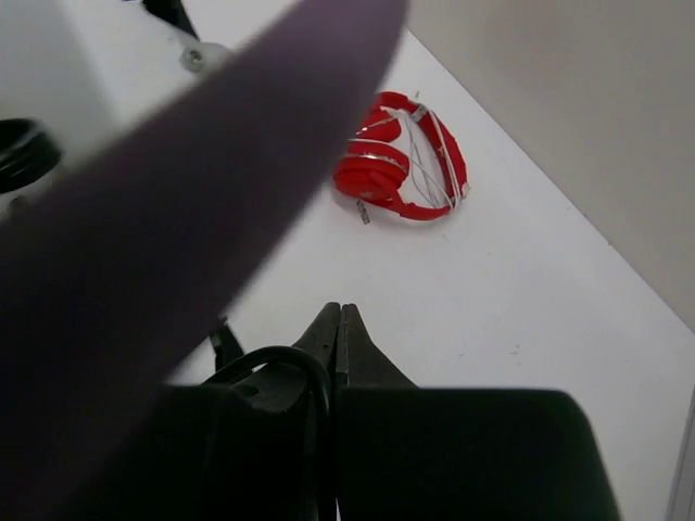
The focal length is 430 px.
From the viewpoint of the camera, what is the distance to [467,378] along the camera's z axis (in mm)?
495

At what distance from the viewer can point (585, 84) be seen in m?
0.564

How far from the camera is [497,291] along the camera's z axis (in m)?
0.559

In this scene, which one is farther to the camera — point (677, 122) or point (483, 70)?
point (483, 70)

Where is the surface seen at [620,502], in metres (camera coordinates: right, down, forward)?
(0.329, 0.306, 0.526)

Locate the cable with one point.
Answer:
[285, 356]

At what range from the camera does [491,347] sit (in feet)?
1.717

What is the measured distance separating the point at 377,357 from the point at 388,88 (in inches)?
22.51

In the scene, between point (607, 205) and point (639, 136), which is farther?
point (607, 205)

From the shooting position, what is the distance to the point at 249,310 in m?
0.419

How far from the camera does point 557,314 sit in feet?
1.935

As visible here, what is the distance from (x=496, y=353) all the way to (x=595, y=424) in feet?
0.575

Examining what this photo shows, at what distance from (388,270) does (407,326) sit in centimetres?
6.8

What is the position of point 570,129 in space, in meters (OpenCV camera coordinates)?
(0.311, -0.186, 0.616)

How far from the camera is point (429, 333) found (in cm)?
49.4

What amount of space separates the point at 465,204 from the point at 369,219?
6.11 inches

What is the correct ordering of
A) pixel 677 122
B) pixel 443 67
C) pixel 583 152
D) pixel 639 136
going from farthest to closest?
pixel 443 67, pixel 583 152, pixel 639 136, pixel 677 122

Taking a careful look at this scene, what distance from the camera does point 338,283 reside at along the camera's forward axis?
0.468m
